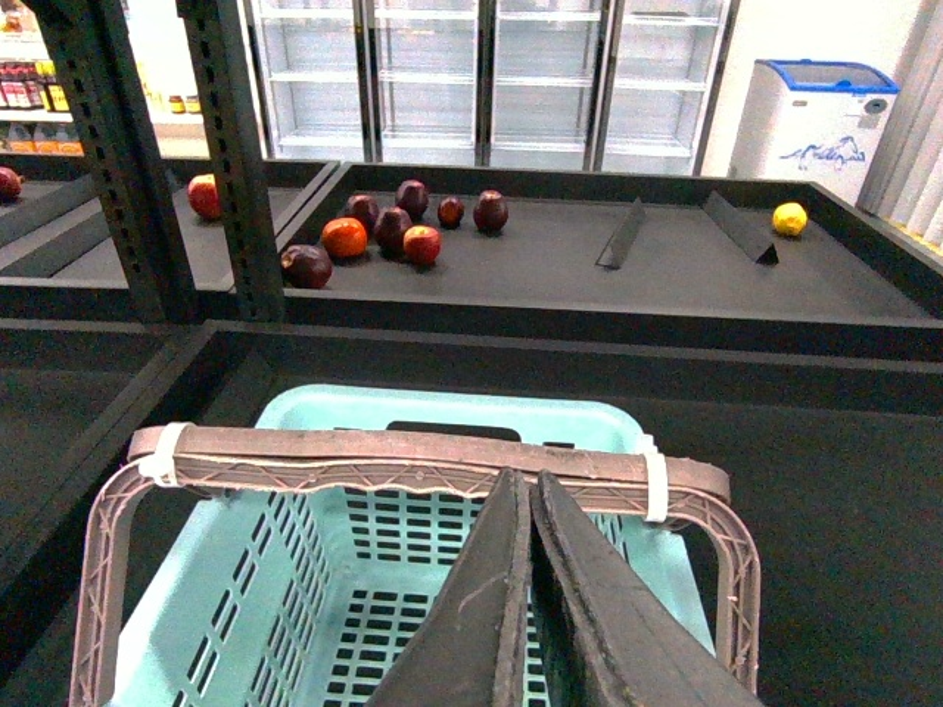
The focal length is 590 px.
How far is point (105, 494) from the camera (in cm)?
25.4
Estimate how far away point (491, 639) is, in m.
0.063
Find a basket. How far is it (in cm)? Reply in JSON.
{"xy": [283, 600], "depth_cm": 43.2}
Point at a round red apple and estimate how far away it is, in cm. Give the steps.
Position in the image: (420, 242)
Opposite edges: (422, 226), (422, 264)
Size in the image = 264 - 226 = 38 px
Actual size ≈ 7.5 cm
Depth = focal length · actual size / size in the image = 590 · 7.5 / 38 = 116.4 cm
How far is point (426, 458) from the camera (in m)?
0.245
